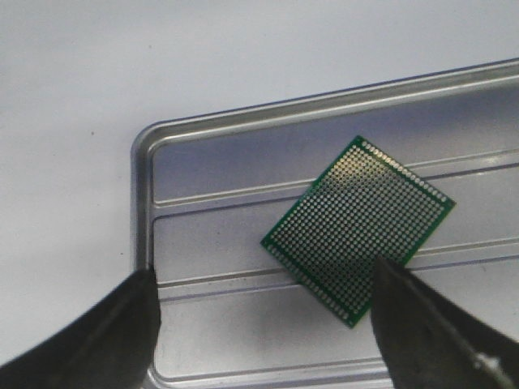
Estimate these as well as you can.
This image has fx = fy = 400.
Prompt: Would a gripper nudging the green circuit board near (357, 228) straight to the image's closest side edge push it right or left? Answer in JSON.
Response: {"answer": "right"}

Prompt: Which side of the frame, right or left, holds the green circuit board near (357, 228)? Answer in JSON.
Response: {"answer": "right"}

